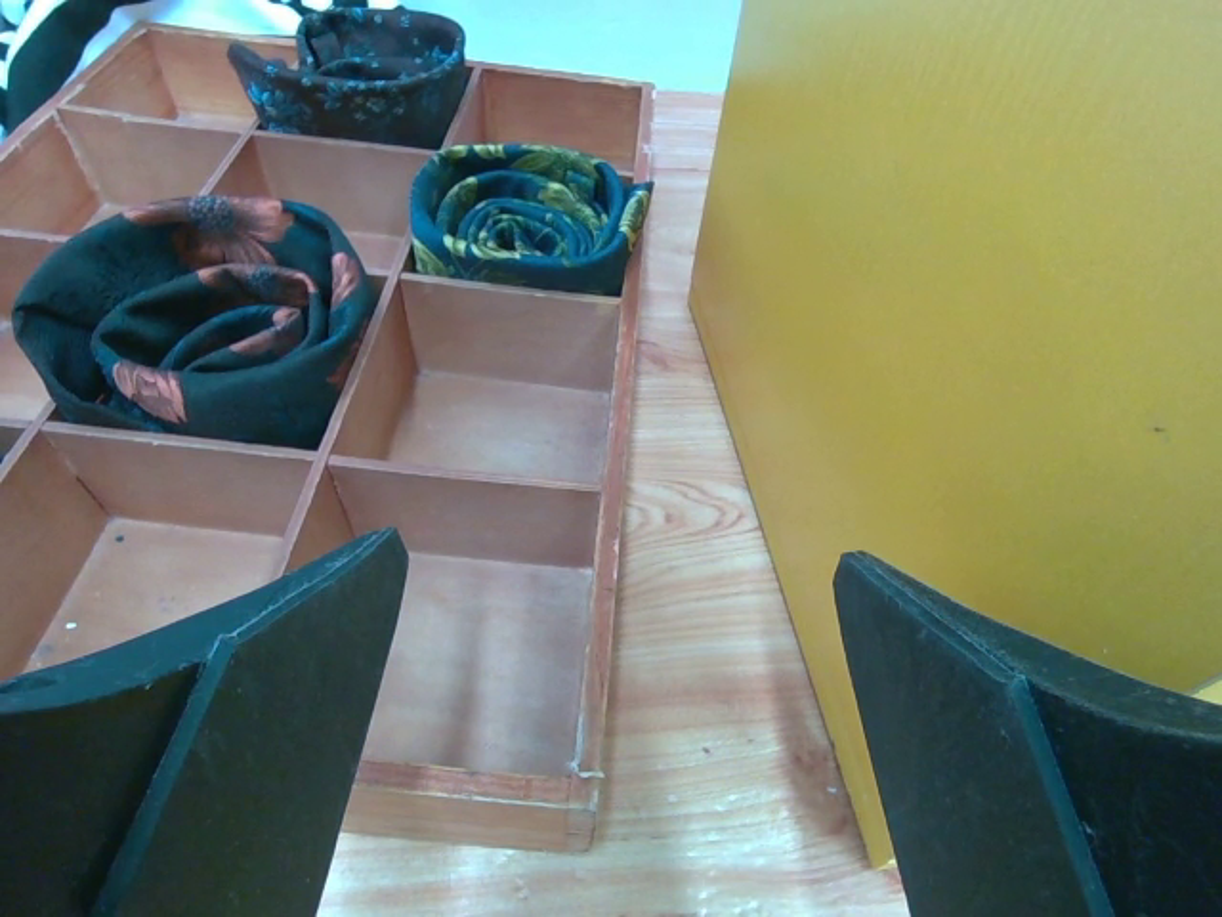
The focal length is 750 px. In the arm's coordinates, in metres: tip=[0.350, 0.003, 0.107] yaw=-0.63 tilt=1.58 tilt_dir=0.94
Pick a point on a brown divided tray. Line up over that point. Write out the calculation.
Brown divided tray: at (478, 438)
Where the gripper would land: (607, 666)
Offset right in the image ~ -0.051 m
Offset up in the image ~ 0.109 m
Image right, in the arm's axes = (cos(yaw), sin(yaw)) = (cos(-0.63), sin(-0.63)) = (0.808, -0.589)
Image up, in the arm's axes = (-sin(yaw), cos(yaw)) = (0.589, 0.808)
Move = offset right * image right + offset up * image up = -0.051 * (0.808, -0.589) + 0.109 * (0.589, 0.808) = (0.023, 0.118) m
New position = tip + move = (0.350, 0.003) + (0.023, 0.118) = (0.373, 0.121) m
Distance to move = sqrt(0.023**2 + 0.118**2) = 0.120 m
Lined up before the move (within 0.02 m)? 0.120 >= 0.02, so no
